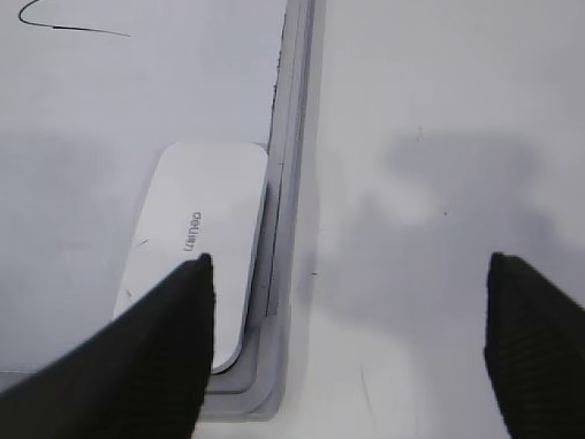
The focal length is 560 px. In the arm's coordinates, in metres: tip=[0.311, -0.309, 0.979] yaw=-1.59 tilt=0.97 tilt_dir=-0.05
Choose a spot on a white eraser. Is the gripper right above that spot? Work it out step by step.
White eraser: pixel (204, 203)
Spot straight below the gripper: (328, 426)
Offset right in the image ~ -0.068 m
Offset up in the image ~ 0.106 m
Image right, in the arm's axes = (cos(yaw), sin(yaw)) = (cos(-1.59), sin(-1.59)) = (-0.019, -1.000)
Image up, in the arm's axes = (-sin(yaw), cos(yaw)) = (1.000, -0.019)
Move = offset right * image right + offset up * image up = -0.068 * (-0.019, -1.000) + 0.106 * (1.000, -0.019) = (0.107, 0.066) m
Target = tip + move = (0.311, -0.309) + (0.107, 0.066) = (0.418, -0.243) m
Length of the move = sqrt(0.107**2 + 0.066**2) = 0.126 m
Lined up (within 0.02 m)? 0.126 >= 0.02, so no
